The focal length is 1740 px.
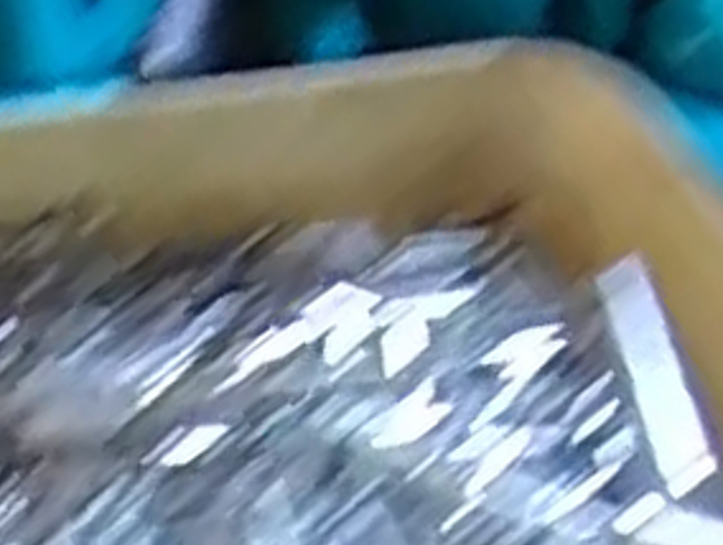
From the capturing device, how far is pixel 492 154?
0.46 m

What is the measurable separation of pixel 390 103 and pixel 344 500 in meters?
0.12

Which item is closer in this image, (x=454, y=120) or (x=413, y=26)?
(x=454, y=120)

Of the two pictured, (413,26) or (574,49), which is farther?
(413,26)

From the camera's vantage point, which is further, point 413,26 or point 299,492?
point 413,26

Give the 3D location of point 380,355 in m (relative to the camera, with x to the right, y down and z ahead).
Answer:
(0.005, 0.020, 0.427)

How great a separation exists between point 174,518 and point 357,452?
50 millimetres

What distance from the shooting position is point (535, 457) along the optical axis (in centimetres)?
41.1

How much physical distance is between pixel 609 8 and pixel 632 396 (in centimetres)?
11.9

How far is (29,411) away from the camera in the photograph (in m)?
0.37

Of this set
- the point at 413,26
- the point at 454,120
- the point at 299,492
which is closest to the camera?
the point at 299,492

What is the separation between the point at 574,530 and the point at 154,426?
91 millimetres

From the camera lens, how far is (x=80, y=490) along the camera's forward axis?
0.36m

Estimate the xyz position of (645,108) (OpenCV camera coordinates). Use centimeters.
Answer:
(7.3, -4.2, 45.1)

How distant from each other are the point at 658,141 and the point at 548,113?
31 millimetres

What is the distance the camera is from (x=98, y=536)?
1.128ft

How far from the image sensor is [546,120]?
459mm

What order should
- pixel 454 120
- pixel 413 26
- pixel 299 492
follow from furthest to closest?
pixel 413 26, pixel 454 120, pixel 299 492

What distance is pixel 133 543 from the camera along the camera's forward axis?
0.34m

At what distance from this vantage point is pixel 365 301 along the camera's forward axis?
0.43 metres

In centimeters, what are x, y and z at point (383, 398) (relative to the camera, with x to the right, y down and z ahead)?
(0.5, 2.9, 40.7)

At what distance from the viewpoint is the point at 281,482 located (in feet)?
1.20

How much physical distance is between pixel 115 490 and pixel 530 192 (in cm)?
16.0
